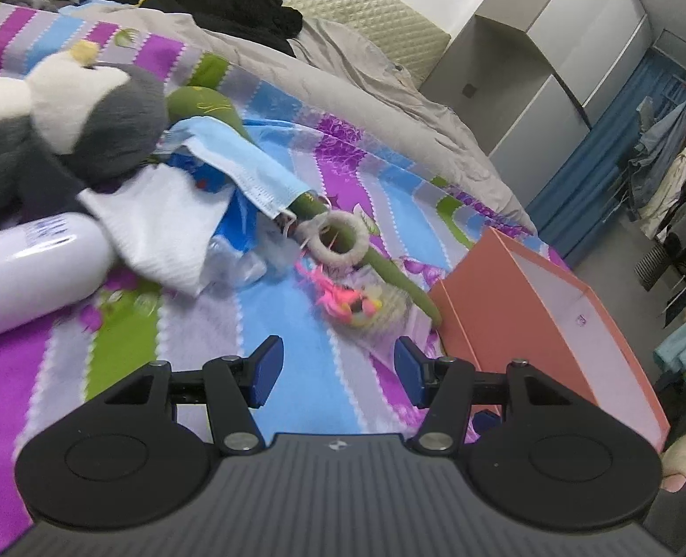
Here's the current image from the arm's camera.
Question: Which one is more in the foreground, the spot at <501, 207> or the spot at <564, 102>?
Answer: The spot at <501, 207>.

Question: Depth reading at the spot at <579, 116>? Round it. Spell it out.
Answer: One hundred sixty-one centimetres.

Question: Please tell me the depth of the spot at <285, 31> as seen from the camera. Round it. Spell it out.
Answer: Seventy-one centimetres.

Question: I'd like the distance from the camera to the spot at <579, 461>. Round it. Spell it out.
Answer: Five centimetres.

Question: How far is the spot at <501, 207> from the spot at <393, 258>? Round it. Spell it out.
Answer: Fifty-four centimetres.

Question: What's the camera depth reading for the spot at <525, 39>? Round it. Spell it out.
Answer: One hundred twenty-two centimetres.

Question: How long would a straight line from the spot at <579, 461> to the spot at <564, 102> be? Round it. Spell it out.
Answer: Two hundred twenty-eight centimetres.

